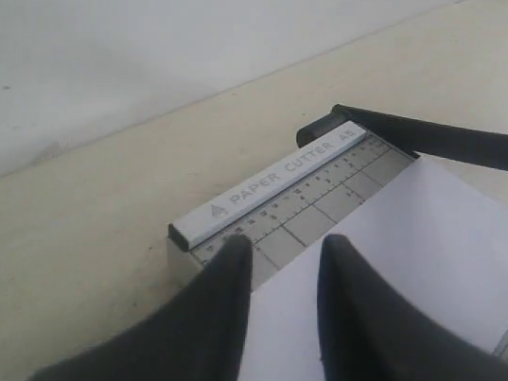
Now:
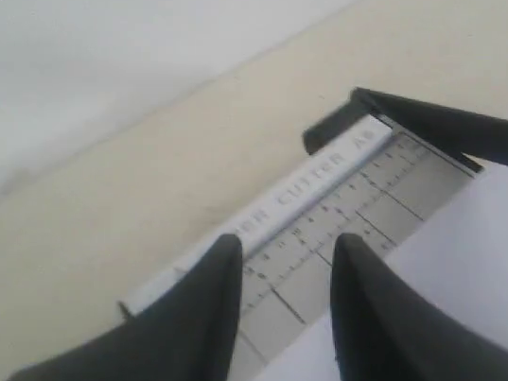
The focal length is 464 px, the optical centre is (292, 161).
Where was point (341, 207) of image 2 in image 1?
[329, 178]
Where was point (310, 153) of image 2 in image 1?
[300, 146]
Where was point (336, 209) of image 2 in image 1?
[325, 178]
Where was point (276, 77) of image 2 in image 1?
[267, 95]
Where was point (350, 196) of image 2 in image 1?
[335, 171]
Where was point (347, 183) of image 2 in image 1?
[333, 163]
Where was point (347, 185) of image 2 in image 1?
[333, 165]
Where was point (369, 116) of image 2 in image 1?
[349, 122]
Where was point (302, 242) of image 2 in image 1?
[301, 197]
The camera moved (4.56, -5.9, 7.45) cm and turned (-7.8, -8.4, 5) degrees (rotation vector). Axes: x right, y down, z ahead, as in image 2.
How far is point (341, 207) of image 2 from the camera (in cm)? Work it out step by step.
Match in image 1: (329, 178)
Lens distortion: small
With the camera's turn undone = (329, 178) rotated by (7.8, 8.4, -5) degrees = (398, 108)
Shift in y = 108 - 207 = -99 px
Pixels from centre = 108 - 161 = -53 px
Depth = (focal length × move down - pixels from centre × move ahead) / shift = (464 × (-5.9) - (-53) × 7.45) / (-99) = (-2737.6 - (-394.85)) / (-99) = -2342.75 / (-99) = 23.7 cm
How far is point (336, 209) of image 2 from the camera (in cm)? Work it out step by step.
Match in image 1: (325, 178)
Lens distortion: small
With the camera's turn undone = (325, 178) rotated by (7.8, 8.4, -5) degrees = (394, 108)
Shift in y = 108 - 209 = -101 px
Pixels from centre = 108 - 161 = -53 px
Depth = (focal length × move down - pixels from centre × move ahead) / shift = (464 × (-5.9) - (-53) × 7.45) / (-101) = (-2737.6 - (-394.85)) / (-101) = -2342.75 / (-101) = 23.2 cm
